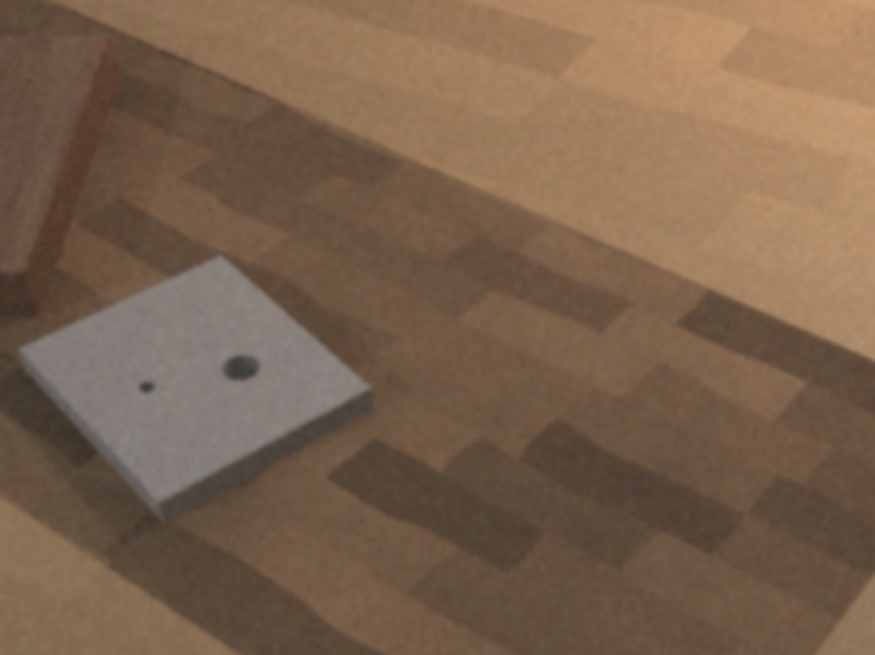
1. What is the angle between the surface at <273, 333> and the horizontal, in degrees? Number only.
0
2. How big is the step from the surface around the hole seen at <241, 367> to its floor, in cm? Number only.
0.9
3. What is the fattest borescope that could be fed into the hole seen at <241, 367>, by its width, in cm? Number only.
1.3
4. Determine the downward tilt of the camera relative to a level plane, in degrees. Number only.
40
